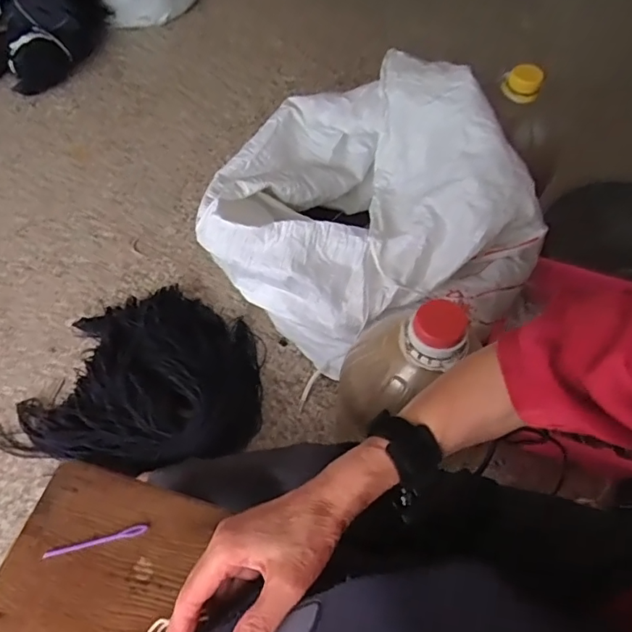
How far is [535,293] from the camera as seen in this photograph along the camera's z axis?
108.7 cm

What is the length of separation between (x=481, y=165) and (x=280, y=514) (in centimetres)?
68.8

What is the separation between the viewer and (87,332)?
1032mm

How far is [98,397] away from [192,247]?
1.301 ft

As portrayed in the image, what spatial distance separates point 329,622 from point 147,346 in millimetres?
729

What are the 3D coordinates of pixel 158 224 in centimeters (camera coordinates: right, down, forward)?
(-36.2, -21.1, 121.0)

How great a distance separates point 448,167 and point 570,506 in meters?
0.584

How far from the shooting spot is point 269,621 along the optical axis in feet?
1.070

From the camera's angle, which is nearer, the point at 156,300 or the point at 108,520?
the point at 108,520

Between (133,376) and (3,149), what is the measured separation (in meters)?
0.791

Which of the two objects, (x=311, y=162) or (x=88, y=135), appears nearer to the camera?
(x=311, y=162)

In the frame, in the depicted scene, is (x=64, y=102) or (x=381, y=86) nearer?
(x=381, y=86)

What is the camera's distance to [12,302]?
1073mm

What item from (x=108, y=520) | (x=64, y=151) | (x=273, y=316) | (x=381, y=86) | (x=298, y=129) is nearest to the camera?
(x=108, y=520)

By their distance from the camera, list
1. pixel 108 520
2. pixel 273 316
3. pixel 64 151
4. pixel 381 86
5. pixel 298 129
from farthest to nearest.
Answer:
pixel 64 151 > pixel 298 129 > pixel 273 316 > pixel 381 86 > pixel 108 520

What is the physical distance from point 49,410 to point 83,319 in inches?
7.36

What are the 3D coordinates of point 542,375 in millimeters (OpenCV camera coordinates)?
(165, 43, 385)

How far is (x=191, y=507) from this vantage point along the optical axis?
1.477 feet

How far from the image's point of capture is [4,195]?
1.241 metres

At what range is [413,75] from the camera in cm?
91.9

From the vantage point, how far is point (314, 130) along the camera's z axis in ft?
3.712

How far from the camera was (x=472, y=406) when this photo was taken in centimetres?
39.1

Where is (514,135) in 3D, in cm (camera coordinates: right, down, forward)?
(35.4, -32.3, 94.1)
